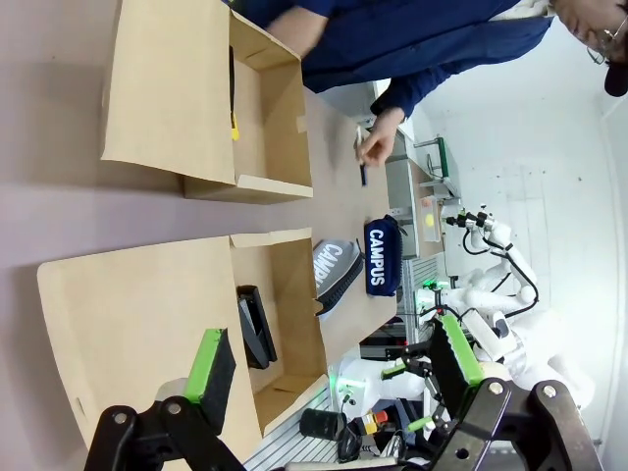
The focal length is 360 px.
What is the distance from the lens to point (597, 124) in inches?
99.01

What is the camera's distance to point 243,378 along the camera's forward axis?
1.198 feet

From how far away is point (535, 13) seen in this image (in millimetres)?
504

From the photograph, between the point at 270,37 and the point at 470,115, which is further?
the point at 470,115

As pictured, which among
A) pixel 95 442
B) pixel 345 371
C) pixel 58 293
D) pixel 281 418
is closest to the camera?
pixel 95 442

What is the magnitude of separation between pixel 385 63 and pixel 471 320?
545mm

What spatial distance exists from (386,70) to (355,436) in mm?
1046

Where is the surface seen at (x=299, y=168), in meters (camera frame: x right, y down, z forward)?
(-0.022, -0.114, 0.552)

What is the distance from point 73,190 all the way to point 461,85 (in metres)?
3.27

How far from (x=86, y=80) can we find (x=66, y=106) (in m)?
0.04

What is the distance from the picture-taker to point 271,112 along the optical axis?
0.57 m

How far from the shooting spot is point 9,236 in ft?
0.75

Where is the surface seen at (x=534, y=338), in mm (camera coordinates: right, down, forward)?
(351, 155, 478)

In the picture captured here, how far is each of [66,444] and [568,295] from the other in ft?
11.87

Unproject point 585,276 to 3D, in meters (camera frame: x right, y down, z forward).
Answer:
(2.528, 0.330, 2.630)

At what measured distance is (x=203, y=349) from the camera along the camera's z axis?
0.385ft

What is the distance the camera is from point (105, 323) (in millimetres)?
247

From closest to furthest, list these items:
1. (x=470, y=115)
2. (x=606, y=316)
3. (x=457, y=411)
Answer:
(x=457, y=411)
(x=606, y=316)
(x=470, y=115)

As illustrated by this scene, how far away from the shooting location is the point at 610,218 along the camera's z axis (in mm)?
2488

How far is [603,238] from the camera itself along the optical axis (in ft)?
8.30

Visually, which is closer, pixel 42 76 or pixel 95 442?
pixel 95 442

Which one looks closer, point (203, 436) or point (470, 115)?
point (203, 436)

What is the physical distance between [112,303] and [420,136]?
6.783ft
